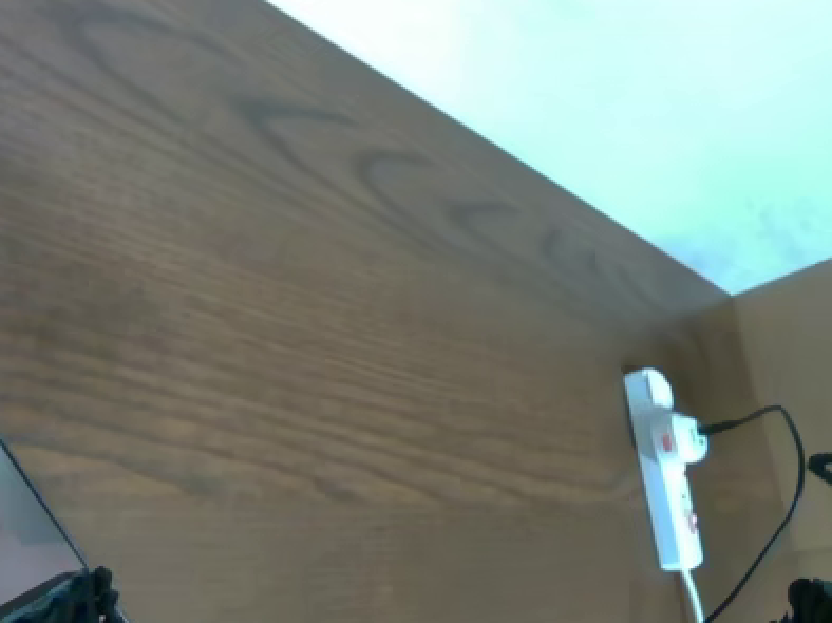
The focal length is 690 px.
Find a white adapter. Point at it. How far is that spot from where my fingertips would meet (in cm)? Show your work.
Where the fingertips would meet: at (458, 618), depth ~ 9.5 cm
White adapter: at (668, 440), depth ~ 68.9 cm
Forward = object depth - fingertip depth = 68.9 - 9.5 = 59.4 cm
Right of the fingertips ~ 20.5 cm
Down from the fingertips ~ 3.2 cm
Distance = sqrt(forward**2 + right**2 + down**2) = sqrt(59.4**2 + 20.5**2 + 3.2**2) = 62.9 cm
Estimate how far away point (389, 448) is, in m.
0.453
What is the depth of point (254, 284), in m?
0.407
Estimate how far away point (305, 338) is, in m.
0.424
